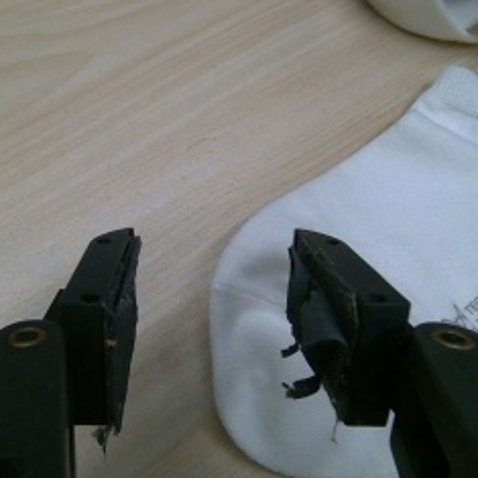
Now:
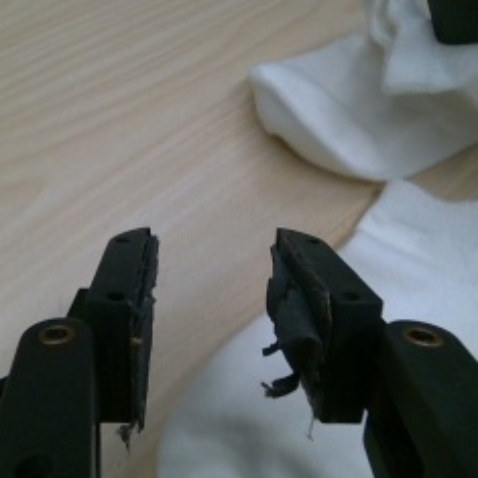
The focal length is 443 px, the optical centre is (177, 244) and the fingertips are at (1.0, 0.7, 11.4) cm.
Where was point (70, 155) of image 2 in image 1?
[117, 32]
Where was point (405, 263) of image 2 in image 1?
[458, 143]
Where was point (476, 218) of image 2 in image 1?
out of view
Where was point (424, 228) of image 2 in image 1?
out of view
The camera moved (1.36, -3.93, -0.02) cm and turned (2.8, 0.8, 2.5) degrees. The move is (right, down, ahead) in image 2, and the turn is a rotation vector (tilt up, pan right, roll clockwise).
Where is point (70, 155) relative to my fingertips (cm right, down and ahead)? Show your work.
In image 1: (117, 32)
Lens distortion: small
With the camera's turn undone = (117, 32) rotated by (-2.8, -0.8, -2.5) degrees = (104, 60)
Shift in y = 60 - 155 = -95 px
Pixels from centre = 60 - 244 = -184 px
Depth = (focal length * move down - pixels from centre * move ahead) / shift = (443 * (-3.93) - (-184) * (-0.02)) / (-95) = (-1740.99 - 3.68) / (-95) = -1744.67 / (-95) = 18.4 cm
Right of the camera = (x - centre x) * depth / focal length = (70 - 177) * 18.4 / 443 = -4.4 cm
Down from the camera = (y - centre y) * depth / focal length = (155 - 244) * 18.4 / 443 = -3.7 cm
Offset = (right, down, depth) - fingertips = (-4.4, -3.7, 18.4) - (1.0, 0.7, 11.4) = (-5.4, -4.4, 7.0) cm
Is that point where the fingertips would close? no
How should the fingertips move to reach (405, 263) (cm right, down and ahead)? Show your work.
In image 1: (458, 143)
Lens distortion: small
With the camera's turn undone = (458, 143) rotated by (-2.8, -0.8, -2.5) degrees = (442, 155)
Shift in y = 155 - 263 = -108 px
Pixels from centre = 155 - 244 = -89 px
Depth = (focal length * move down - pixels from centre * move ahead) / shift = (443 * (-3.93) - (-89) * (-0.02)) / (-108) = (-1740.99 - 1.78) / (-108) = -1742.77 / (-108) = 16.1 cm
Right of the camera = (x - centre x) * depth / focal length = (405 - 177) * 16.1 / 443 = 8.3 cm
Down from the camera = (y - centre y) * depth / focal length = (263 - 244) * 16.1 / 443 = 0.7 cm
Offset = (right, down, depth) - fingertips = (8.3, 0.7, 16.1) - (1.0, 0.7, 11.4) = (7.3, 0.0, 4.7) cm
Is that point where the fingertips would close? no
